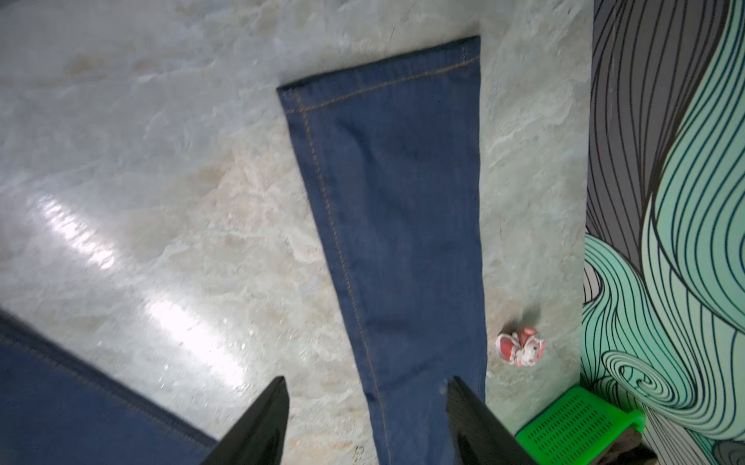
**A vertical line starts at the photo's centre and slides sideways. To cross the small pink toy at (521, 347) before reaching a side edge, which way should it slide, right or left?**
right

**Moving the denim at (384, 120) and the small pink toy at (521, 347) only sideways so that one eclipses the other as seen from the camera, which does the eclipsing, the small pink toy at (521, 347) or the denim at (384, 120)?**
the denim

**Claim one: the small pink toy at (521, 347) sits left of the denim at (384, 120). Claim two: the small pink toy at (521, 347) sits right of the denim at (384, 120). Which claim is true, the second claim or the first claim?**
the second claim

